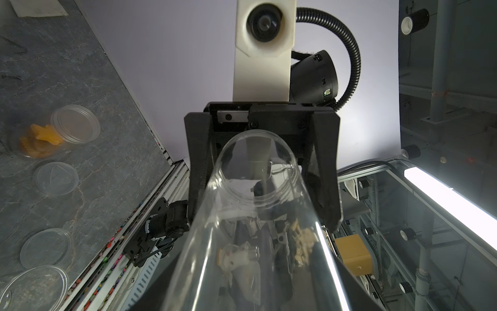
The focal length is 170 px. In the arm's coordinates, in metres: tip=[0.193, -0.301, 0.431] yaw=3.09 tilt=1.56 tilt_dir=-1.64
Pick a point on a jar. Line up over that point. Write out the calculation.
Jar: pixel (71, 127)
Where the gripper would land: left of the picture
Offset right in the picture ≈ -0.100 m (as if seen from straight overhead; perspective puts the point's pixel right of the landing spot)
Offset up in the picture ≈ 0.220 m
Picture right, in the arm's axes = (cos(yaw), sin(yaw)) = (cos(3.09), sin(3.09)) = (-0.999, 0.052)
Picture up, in the arm's axes = (-sin(yaw), cos(yaw)) = (-0.052, -0.999)
Move = offset right × picture right + offset up × picture up = -0.100 × (-0.999, 0.052) + 0.220 × (-0.052, -0.999) = (0.088, -0.225) m
Target = tip + move = (0.193, -0.301) + (0.088, -0.225) = (0.281, -0.526) m
Distance to move = √(0.088² + (-0.225)²) = 0.242 m
Lined up before the move (within 0.02 m)? 0.242 ≥ 0.02, so no
